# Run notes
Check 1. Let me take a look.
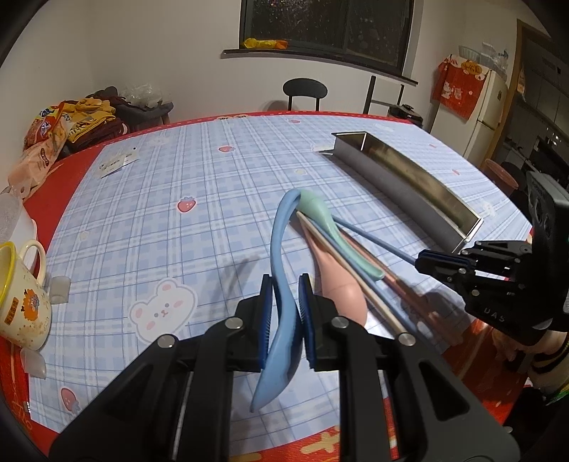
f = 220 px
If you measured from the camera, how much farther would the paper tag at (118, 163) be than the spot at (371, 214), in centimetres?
4.3 cm

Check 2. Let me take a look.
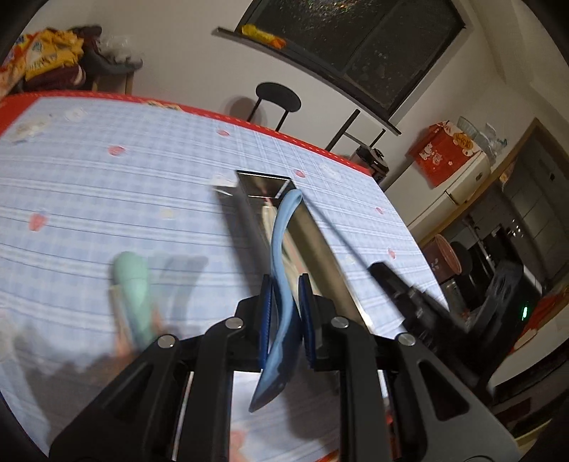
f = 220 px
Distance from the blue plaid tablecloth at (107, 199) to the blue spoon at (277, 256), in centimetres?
22.3 cm

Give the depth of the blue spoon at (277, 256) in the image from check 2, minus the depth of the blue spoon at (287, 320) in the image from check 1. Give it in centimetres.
3.5 cm

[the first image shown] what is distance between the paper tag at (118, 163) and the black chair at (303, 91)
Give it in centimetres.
105.1 cm

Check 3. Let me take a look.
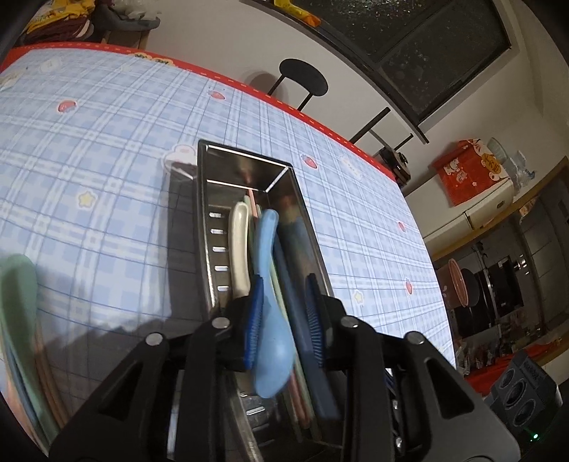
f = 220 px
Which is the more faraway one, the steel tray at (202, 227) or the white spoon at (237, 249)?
the white spoon

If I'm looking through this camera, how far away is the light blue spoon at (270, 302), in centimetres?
14.7 cm

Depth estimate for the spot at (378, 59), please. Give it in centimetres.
95.1 cm

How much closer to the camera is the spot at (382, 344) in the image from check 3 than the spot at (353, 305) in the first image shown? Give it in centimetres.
9.7 cm

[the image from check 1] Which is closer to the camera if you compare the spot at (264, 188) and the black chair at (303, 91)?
the spot at (264, 188)

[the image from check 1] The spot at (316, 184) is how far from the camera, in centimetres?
31.2 cm

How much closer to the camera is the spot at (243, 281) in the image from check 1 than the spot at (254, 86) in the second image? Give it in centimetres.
84.5 cm

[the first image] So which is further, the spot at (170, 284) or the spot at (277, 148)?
the spot at (277, 148)

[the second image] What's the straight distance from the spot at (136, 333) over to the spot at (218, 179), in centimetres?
24.6 cm

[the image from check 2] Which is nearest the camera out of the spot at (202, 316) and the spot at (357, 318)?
the spot at (202, 316)

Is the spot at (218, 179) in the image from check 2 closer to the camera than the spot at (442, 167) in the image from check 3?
yes

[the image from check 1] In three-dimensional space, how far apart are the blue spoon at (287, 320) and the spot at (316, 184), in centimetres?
24.8 cm

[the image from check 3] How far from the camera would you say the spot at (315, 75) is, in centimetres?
79.0 cm

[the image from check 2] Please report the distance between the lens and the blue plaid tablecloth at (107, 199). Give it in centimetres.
19.5 cm

